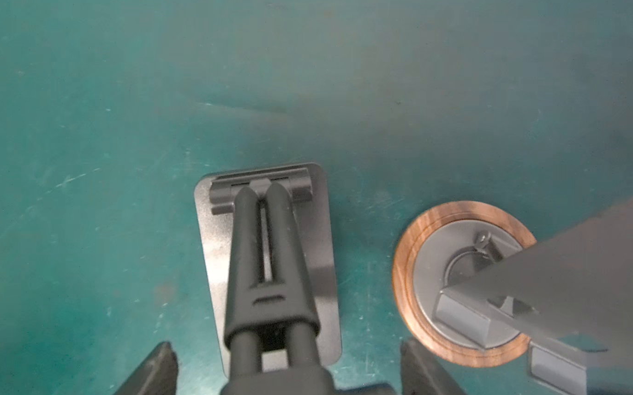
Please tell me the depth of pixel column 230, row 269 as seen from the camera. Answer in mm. 92 mm.
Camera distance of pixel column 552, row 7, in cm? 22.9 cm.
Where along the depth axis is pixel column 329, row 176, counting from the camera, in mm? 222 mm.
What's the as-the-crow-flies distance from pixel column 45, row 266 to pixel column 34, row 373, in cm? 7.2 cm.
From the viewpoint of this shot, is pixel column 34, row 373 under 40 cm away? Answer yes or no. Yes.
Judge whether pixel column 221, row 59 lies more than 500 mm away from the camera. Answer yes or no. No.
